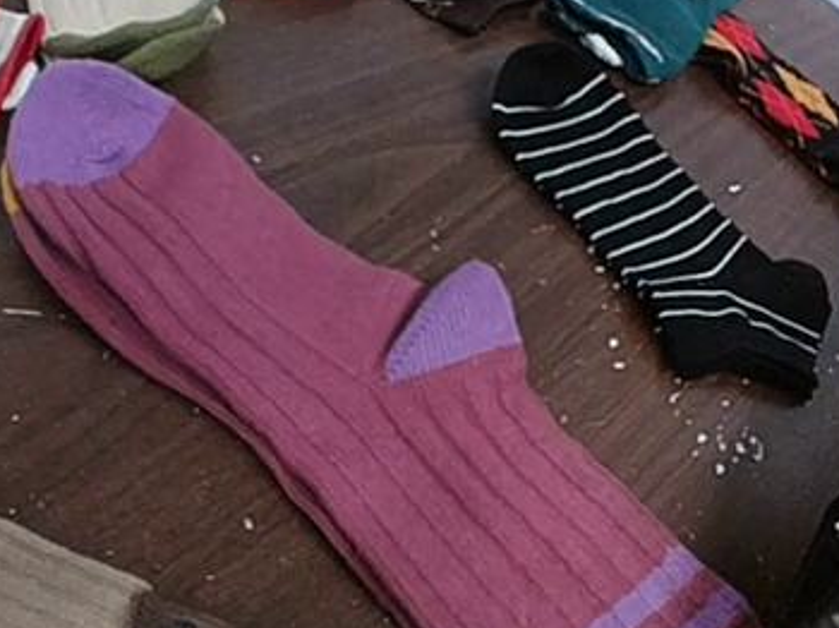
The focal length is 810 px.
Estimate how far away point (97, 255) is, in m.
0.216
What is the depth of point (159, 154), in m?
0.250
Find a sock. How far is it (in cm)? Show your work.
Pixel: (739, 312)
Edges: (497, 89), (813, 383)
Size in pixels = √((813 - 497)² + (383 - 89)²) = 432 px
Real size ≈ 18.3 cm
Depth = focal length × real size / size in pixels = 810 × 18.3 / 432 = 34.3 cm
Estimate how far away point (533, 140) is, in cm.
34.9
